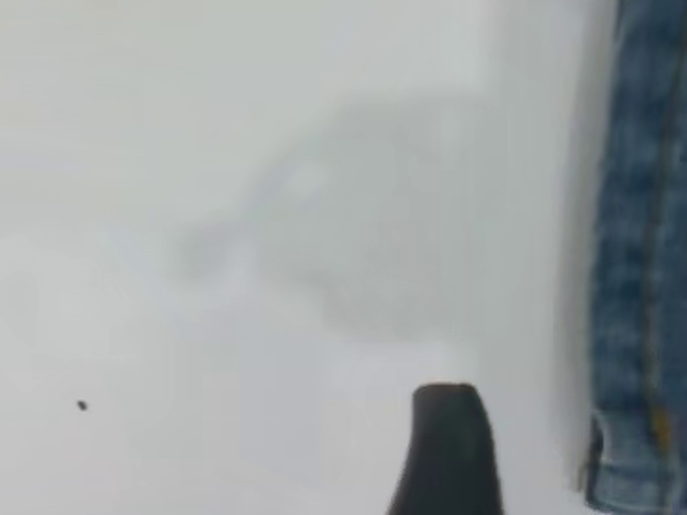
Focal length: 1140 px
1. Pixel (514, 502) to pixel (287, 110), how far, in meters?
Approximately 0.113 m.
2. How far off is pixel (645, 23) from pixel (136, 6), in meters?
Approximately 0.127 m.
3. Estimate the distance between the camera and pixel (356, 198). Report lengths in meters.
Approximately 0.287 m.
4. Can you measure pixel (356, 198) to pixel (384, 395), in meters?
Approximately 0.050 m.
5. Camera-to-pixel (136, 6) range, in meters?
Approximately 0.293 m.
6. Estimate the camera's range to pixel (287, 110). Report lengths in meters.
Approximately 0.288 m.
